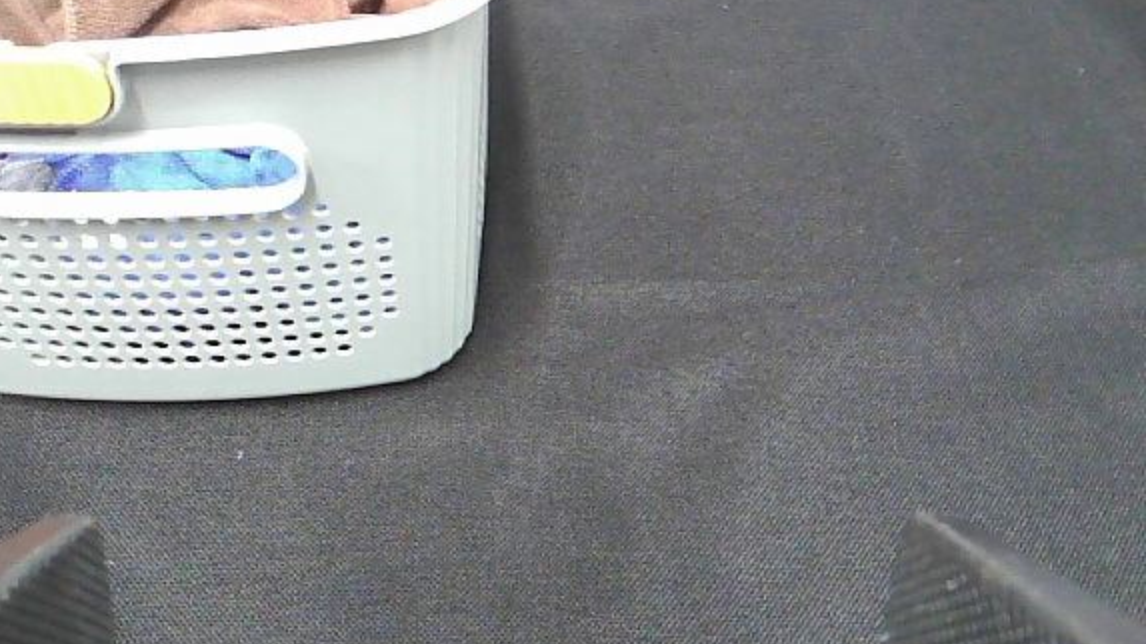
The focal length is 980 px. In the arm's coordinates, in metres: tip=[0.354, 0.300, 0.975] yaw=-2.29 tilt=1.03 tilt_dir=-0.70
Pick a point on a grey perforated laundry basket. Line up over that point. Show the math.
Grey perforated laundry basket: at (205, 293)
Spot straight below the gripper: below the picture
Gap right in the picture ≈ -0.112 m
Gap up in the picture ≈ 0.192 m
Picture right, in the arm's axes = (cos(yaw), sin(yaw)) = (cos(-2.29), sin(-2.29)) = (-0.659, -0.752)
Picture up, in the arm's axes = (-sin(yaw), cos(yaw)) = (0.752, -0.659)
Move = gap right · picture right + gap up · picture up = -0.112 · (-0.659, -0.752) + 0.192 · (0.752, -0.659) = (0.218, -0.042) m
Goal = tip + move = (0.354, 0.300) + (0.218, -0.042) = (0.572, 0.258) m
Distance to move = √(0.218² + (-0.042)²) = 0.222 m
Lined up before moving (within 0.02 m)? 0.222 ≥ 0.02, so no
